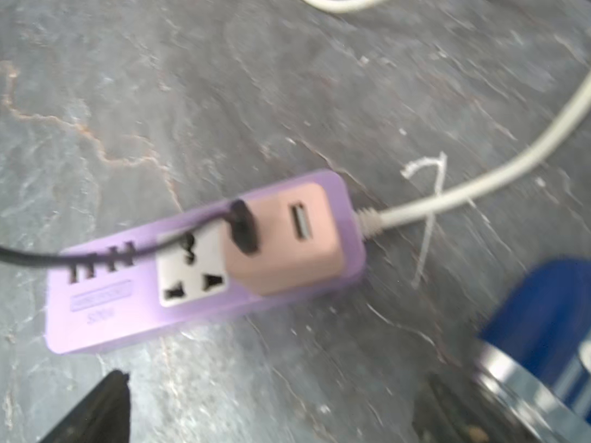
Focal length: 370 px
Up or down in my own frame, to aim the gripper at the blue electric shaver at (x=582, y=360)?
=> down
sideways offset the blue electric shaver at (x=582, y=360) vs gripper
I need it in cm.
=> right by 10.8 centimeters
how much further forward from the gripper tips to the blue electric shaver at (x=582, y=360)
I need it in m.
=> around 0.028 meters
